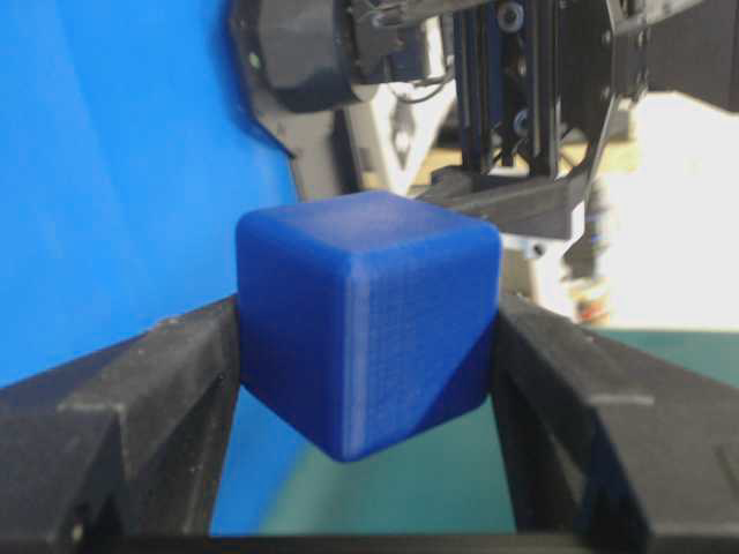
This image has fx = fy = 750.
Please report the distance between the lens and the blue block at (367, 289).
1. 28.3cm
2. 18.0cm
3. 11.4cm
3
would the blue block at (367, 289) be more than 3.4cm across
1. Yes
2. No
1
